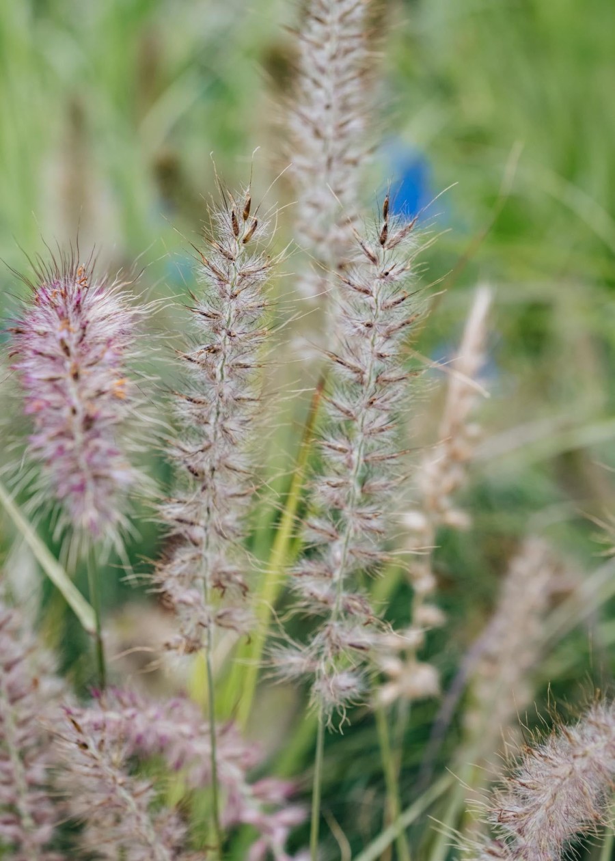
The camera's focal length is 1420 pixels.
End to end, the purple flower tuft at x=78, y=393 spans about 5 centimetres.
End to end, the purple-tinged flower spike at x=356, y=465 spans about 10 centimetres.
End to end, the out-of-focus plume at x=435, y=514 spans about 10 centimetres.
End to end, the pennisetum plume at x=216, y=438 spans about 12 centimetres.
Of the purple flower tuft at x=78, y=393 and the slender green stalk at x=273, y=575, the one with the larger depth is the slender green stalk.
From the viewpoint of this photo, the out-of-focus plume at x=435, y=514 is 33 centimetres away.
